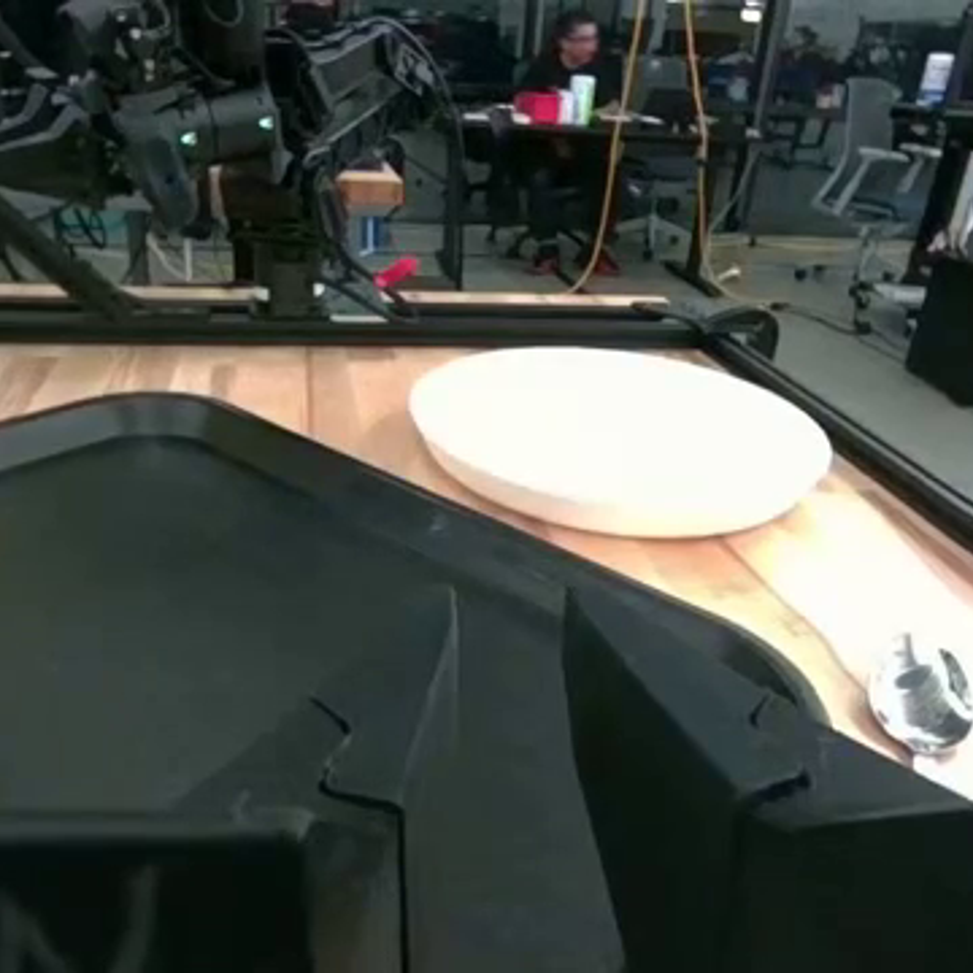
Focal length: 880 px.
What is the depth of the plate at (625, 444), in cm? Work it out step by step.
Actual span ≈ 24.7 cm
Opposite edges: (417, 423), (828, 464)
Apparent span = √((828 − 417)² + (464 − 423)²) = 413 px
Distance from the camera = focal length × actual span / apparent span = 880 × 24.7 / 413 = 52.6 cm
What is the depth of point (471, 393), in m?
0.62
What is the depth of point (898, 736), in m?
0.33
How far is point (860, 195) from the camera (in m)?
4.26
